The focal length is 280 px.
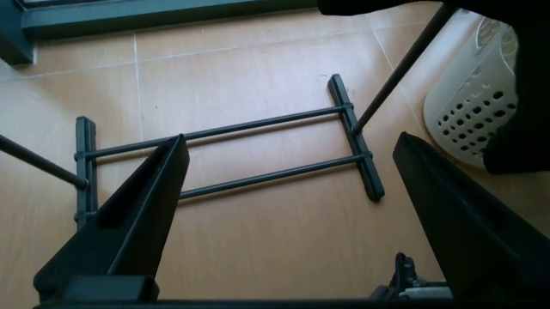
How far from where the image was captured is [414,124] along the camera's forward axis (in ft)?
2.902

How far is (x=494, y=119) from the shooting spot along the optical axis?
634 millimetres

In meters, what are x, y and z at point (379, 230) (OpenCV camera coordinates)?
(0.290, 0.205, 0.755)

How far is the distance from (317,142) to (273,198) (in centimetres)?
21.7

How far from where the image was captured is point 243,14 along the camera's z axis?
3.190ft

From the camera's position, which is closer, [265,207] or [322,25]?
[265,207]

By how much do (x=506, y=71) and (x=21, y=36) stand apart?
1.255 metres

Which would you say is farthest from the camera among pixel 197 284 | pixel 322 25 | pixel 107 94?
pixel 322 25

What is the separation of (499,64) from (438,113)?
248 millimetres

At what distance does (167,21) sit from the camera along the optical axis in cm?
93.2

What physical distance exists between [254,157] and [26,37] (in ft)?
2.591

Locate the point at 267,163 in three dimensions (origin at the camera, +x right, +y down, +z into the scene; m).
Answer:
(-0.012, 0.026, 0.801)

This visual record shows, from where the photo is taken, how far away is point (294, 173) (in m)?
0.779

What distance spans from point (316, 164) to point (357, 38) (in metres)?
0.514

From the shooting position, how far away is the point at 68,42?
2.936ft

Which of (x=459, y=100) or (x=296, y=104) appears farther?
(x=296, y=104)

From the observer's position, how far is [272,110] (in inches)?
34.03

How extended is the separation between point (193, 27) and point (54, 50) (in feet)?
1.441

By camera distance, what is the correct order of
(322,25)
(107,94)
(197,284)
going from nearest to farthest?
(197,284) < (107,94) < (322,25)

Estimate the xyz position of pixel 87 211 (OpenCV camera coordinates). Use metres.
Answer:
(-0.458, 0.142, 0.693)

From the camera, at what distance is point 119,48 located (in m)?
0.901

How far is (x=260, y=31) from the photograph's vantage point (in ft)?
3.175

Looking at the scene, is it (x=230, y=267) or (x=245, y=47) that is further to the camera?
(x=245, y=47)
